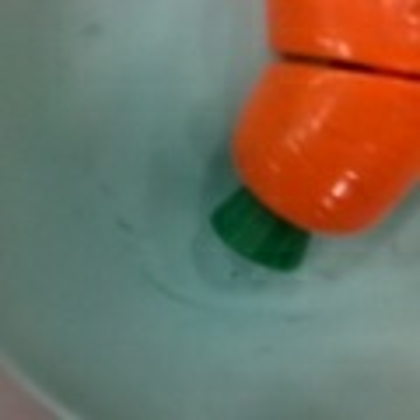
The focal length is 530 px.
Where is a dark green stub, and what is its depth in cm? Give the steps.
Location: (264, 239)
Endpoints: (222, 207), (299, 262)
Size in the image = √((299 − 222)² + (262 − 207)²) = 95 px
Physical size ≈ 2.0 cm
Depth = focal length × physical size ÷ size in the image = 530 × 2.0 ÷ 95 = 11.2 cm
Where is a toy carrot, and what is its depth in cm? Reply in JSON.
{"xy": [327, 141], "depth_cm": 9.4}
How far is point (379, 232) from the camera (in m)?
0.125
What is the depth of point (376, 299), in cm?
12.4
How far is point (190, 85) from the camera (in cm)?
12.0
